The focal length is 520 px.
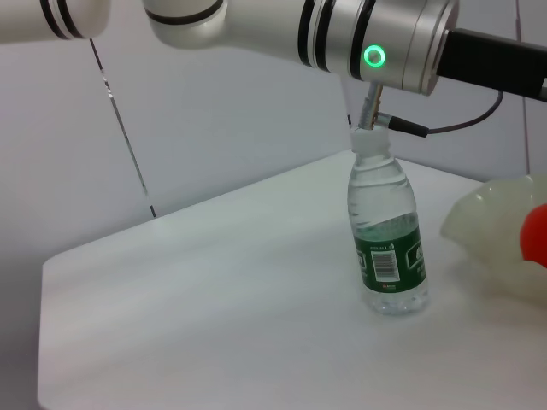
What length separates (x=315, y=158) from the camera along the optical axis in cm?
99.2

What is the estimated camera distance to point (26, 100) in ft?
2.592

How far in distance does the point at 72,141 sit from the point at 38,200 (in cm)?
10.8

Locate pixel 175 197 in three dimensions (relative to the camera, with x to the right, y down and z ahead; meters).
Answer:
(-0.185, -0.015, 0.923)

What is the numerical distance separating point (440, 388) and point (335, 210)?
0.385 m

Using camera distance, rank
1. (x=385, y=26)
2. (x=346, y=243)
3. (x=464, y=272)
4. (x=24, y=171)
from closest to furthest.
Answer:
1. (x=385, y=26)
2. (x=464, y=272)
3. (x=346, y=243)
4. (x=24, y=171)

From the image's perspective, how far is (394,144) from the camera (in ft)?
2.908

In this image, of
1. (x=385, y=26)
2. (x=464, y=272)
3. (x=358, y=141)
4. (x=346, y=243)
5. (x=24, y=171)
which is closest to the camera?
(x=385, y=26)

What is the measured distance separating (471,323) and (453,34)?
9.83 inches

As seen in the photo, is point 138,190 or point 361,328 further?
point 138,190

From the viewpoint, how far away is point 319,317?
1.683 feet

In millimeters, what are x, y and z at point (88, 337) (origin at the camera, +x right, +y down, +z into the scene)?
(-212, 147, 581)

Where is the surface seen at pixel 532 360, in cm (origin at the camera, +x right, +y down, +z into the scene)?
(19.1, 11.7, 39.5)

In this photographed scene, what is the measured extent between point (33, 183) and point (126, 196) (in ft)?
0.466

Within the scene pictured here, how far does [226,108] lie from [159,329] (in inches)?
18.05

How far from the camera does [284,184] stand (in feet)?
2.999

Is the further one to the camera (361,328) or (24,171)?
(24,171)

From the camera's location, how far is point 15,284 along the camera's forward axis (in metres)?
0.846

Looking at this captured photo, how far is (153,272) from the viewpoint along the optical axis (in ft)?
2.304

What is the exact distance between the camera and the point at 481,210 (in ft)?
1.802

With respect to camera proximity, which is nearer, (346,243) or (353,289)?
(353,289)

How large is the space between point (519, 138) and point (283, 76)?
42.3 centimetres

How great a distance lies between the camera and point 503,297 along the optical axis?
1.554 ft
